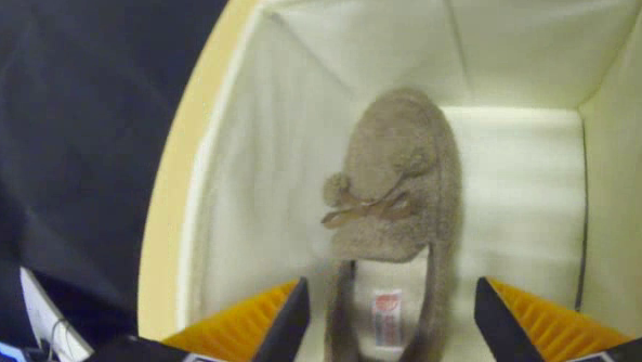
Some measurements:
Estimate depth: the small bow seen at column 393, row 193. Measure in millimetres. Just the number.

180

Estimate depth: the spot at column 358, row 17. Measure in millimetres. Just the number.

160

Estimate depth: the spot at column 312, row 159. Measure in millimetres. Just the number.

203

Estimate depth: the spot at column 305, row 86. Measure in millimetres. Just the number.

194

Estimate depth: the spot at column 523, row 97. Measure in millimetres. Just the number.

204

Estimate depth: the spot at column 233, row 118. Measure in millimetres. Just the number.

151

